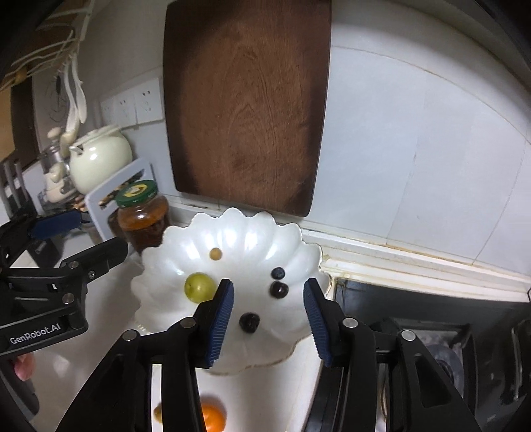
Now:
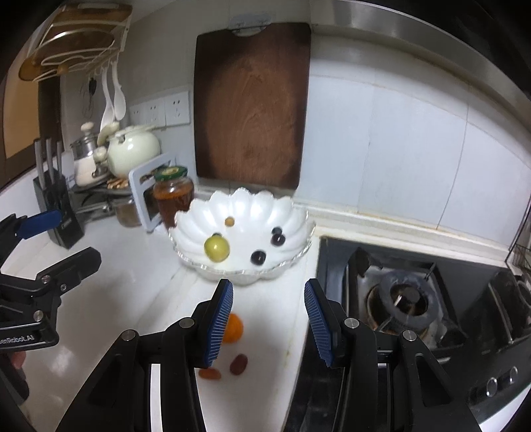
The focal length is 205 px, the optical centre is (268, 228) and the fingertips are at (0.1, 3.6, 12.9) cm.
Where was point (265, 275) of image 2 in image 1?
[257, 358]
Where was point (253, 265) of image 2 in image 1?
[242, 331]
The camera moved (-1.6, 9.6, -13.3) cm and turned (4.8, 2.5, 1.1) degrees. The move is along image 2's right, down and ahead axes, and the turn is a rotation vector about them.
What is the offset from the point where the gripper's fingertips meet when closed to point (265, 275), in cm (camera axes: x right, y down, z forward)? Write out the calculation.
Match in image 1: (257, 358)
Lens distortion: too large to triangulate
Estimated depth ≈ 31.3 cm
Right of the camera = (x − centre x) × depth ÷ focal length = (265 − 268) × 31.3 ÷ 205 = -0.5 cm
Down from the camera = (y − centre y) × depth ÷ focal length = (275 − 228) × 31.3 ÷ 205 = 7.2 cm
Offset = (right, down, depth) − fingertips = (-0.5, 7.2, 31.3) − (0.1, 3.6, 12.9) = (-0.6, 3.6, 18.4) cm
Is that point where the fingertips would close? no
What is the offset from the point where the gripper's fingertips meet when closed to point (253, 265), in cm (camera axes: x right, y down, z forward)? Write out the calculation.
Match in image 1: (242, 331)
Lens distortion: too large to triangulate
Estimated depth ≈ 38.0 cm
Right of the camera = (x − centre x) × depth ÷ focal length = (253 − 268) × 38.0 ÷ 205 = -2.8 cm
Down from the camera = (y − centre y) × depth ÷ focal length = (265 − 228) × 38.0 ÷ 205 = 6.9 cm
Offset = (right, down, depth) − fingertips = (-2.8, 6.9, 38.0) − (0.1, 3.6, 12.9) = (-2.9, 3.3, 25.1) cm
Is that point where the fingertips would close? no
